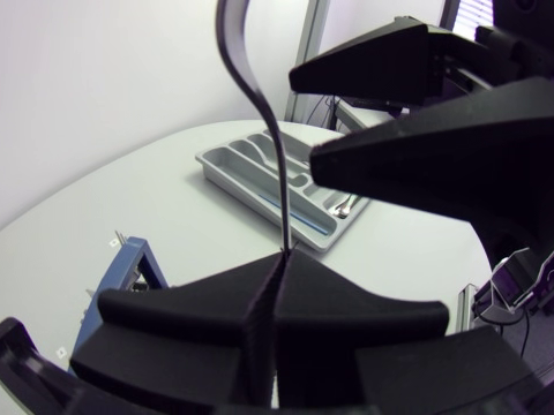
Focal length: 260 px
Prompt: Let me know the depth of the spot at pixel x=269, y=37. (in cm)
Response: approx. 92.4 cm

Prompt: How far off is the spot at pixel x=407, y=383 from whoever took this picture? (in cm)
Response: approx. 3.0 cm

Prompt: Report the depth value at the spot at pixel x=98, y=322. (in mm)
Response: approx. 120 mm

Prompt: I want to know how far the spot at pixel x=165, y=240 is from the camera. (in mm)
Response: approx. 449 mm

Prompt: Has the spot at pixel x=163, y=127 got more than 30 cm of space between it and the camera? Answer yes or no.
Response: yes

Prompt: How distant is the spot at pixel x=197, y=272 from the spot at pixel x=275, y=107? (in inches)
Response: approx. 41.1 in

